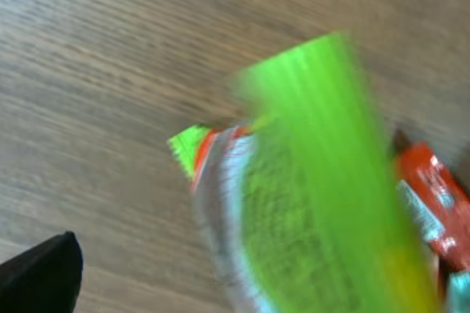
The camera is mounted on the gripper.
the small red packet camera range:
20.6 cm
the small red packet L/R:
right
